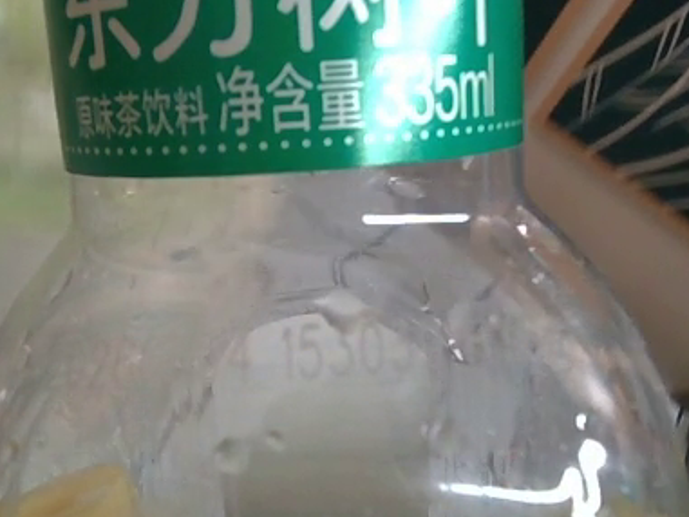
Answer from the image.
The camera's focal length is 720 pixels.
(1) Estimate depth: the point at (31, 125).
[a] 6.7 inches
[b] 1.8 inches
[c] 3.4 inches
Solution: [a] 6.7 inches
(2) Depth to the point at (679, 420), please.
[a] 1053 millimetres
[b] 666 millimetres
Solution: [b] 666 millimetres
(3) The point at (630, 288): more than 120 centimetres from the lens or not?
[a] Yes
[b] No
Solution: [b] No
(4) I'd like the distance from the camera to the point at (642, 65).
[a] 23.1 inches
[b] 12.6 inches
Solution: [a] 23.1 inches
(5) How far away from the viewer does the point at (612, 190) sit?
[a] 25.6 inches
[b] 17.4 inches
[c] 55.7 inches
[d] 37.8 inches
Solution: [a] 25.6 inches
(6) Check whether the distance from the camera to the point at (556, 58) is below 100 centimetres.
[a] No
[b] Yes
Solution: [b] Yes
